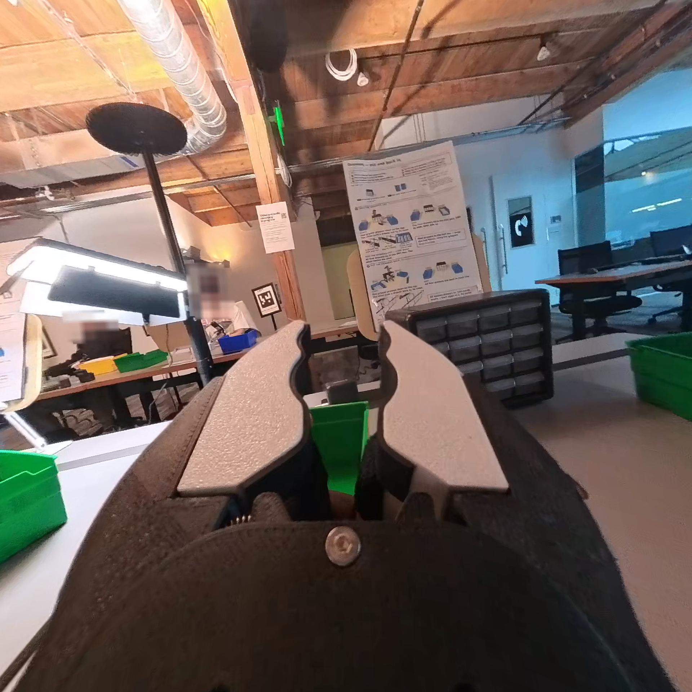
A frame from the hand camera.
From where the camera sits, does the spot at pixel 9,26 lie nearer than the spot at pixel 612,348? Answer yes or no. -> No.
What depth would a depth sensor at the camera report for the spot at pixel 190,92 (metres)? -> 2.18
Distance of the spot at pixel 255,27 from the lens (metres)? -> 2.21
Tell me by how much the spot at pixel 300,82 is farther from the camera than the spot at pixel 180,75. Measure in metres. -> 1.41
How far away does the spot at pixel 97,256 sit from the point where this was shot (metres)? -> 0.57
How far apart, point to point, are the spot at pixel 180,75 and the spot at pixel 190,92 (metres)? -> 0.18
